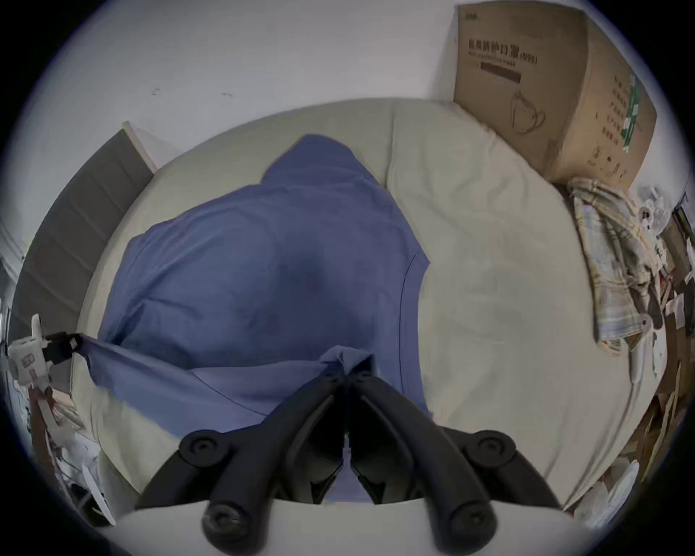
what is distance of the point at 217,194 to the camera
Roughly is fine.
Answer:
Around 35 centimeters
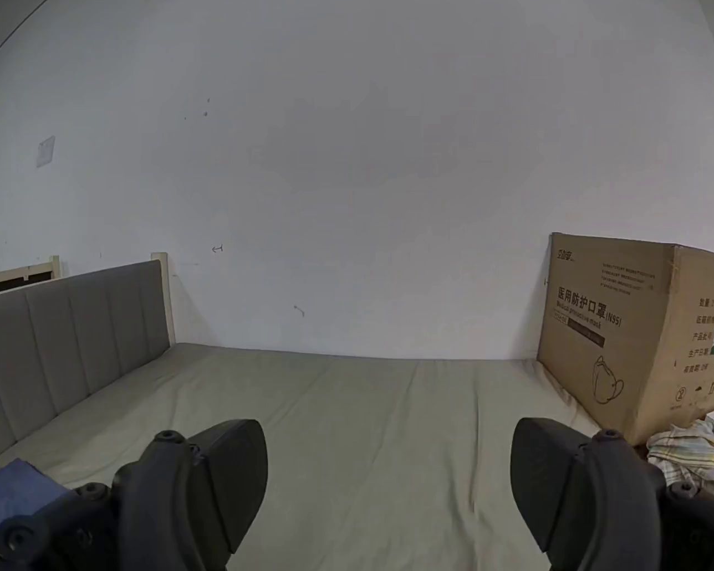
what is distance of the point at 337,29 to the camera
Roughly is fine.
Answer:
Around 94 centimeters
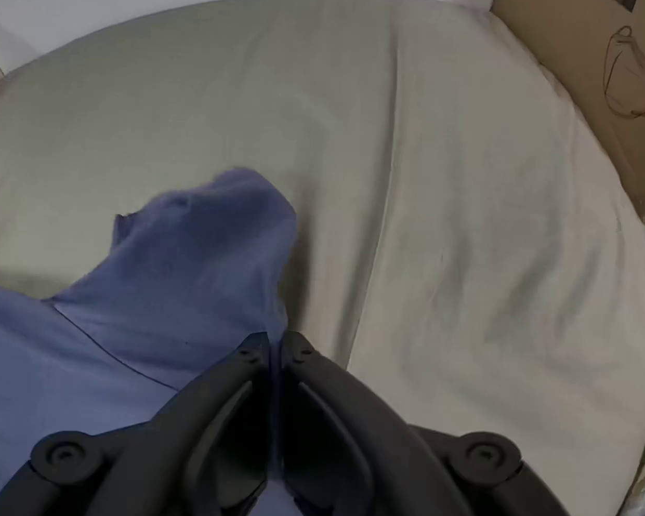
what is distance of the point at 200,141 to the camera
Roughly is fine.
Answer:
Around 25 centimeters
